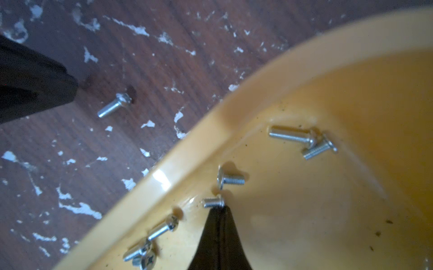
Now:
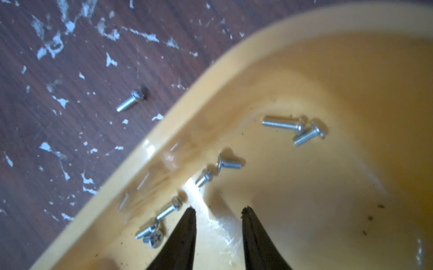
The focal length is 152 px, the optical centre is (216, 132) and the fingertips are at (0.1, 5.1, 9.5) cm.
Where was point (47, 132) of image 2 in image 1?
[11, 139]
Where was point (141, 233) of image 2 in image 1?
[131, 255]
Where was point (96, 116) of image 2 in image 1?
[72, 121]
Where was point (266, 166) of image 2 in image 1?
[271, 181]
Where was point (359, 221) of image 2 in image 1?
[366, 236]
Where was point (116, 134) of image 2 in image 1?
[98, 143]
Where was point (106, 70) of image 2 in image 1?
[84, 66]
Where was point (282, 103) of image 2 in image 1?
[291, 112]
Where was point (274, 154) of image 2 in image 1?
[281, 168]
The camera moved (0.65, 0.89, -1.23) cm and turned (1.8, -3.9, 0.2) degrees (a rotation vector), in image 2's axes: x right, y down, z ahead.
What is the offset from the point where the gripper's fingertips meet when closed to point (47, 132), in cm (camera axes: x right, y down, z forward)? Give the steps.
In image 1: (11, 139)
Lens distortion: small
Without the rotation = (11, 139) rotated by (-1.8, 3.9, -0.2) degrees = (37, 144)
Shift in y = 144 - 132 = 12 px
Pixels from centre = 144 - 132 = 12 px
Depth = (focal length · move down - pixels from centre · move ahead) / shift = (152 · 0.89 - 12 · (-1.23)) / 12 = (135.28 - (-14.76)) / 12 = 150.04 / 12 = 12.5 cm
Right of the camera = (x - centre x) · depth / focal length = (47 - 216) · 12.5 / 152 = -13.9 cm
Down from the camera = (y - centre y) · depth / focal length = (132 - 132) · 12.5 / 152 = 0.0 cm
From the fingertips = (right, down, depth) - fingertips = (-13.9, 0.0, 12.5) - (0.1, 5.1, 9.5) = (-14.0, -5.1, 3.0) cm
Would the fingertips close on that exact spot? no
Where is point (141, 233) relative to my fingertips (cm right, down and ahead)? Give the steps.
In image 1: (131, 255)
Lens distortion: small
Without the rotation = (131, 255) rotated by (-1.8, 3.9, -0.2) degrees = (143, 259)
Shift in y = 259 - 233 = 26 px
Pixels from centre = 259 - 132 = 127 px
Depth = (focal length · move down - pixels from centre · move ahead) / shift = (152 · 0.89 - 127 · (-1.23)) / 26 = (135.28 - (-156.21)) / 26 = 291.49 / 26 = 11.2 cm
Right of the camera ≈ -5.5 cm
Down from the camera ≈ 7.0 cm
From the fingertips = (right, down, depth) - fingertips = (-5.5, 7.0, 11.2) - (0.1, 5.1, 9.5) = (-5.6, 1.9, 1.7) cm
Would the fingertips close on that exact spot? no
